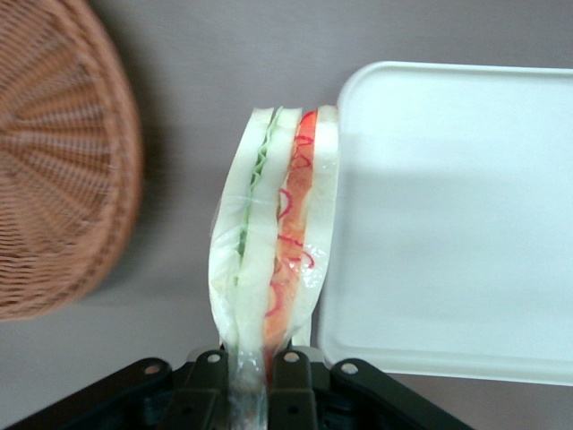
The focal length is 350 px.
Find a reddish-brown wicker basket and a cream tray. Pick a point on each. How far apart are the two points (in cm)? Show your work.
Reddish-brown wicker basket: pixel (53, 179), depth ≈ 28.0 cm
Cream tray: pixel (457, 215), depth ≈ 28.4 cm
Offset across the image ≈ 33.0 cm
Depth offset = 28.4 − 28.0 = 0.4 cm
Straight-line distance = √(offset across the image² + depth offset²) = √(33.0² + 0.4²) = 33.0 cm
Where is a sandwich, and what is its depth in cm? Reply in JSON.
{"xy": [277, 227], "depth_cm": 13.8}
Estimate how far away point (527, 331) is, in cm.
31.3
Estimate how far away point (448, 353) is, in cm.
32.4
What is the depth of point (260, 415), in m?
0.115
